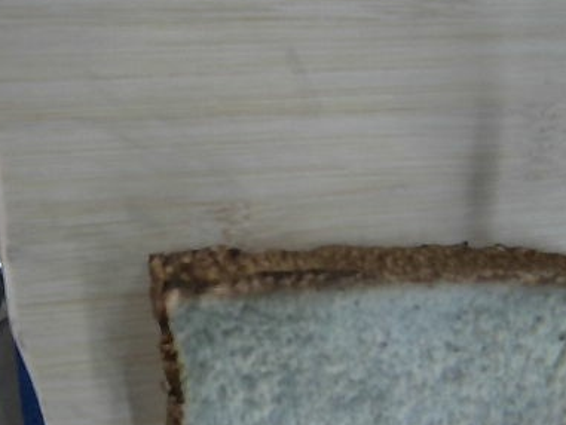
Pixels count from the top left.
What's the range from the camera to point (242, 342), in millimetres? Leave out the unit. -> 147
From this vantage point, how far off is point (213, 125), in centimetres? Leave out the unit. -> 14.8
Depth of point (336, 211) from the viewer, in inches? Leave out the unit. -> 6.3
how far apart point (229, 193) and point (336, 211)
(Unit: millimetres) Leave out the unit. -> 26
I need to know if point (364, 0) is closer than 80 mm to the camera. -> no
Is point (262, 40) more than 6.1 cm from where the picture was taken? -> yes
